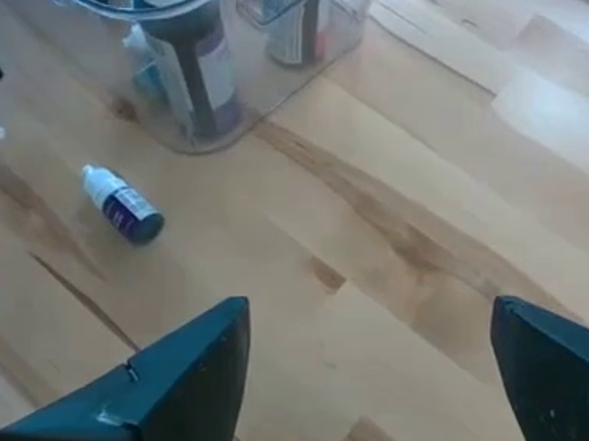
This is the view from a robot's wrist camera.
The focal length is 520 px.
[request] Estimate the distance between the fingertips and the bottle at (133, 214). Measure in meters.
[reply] Around 0.17 meters
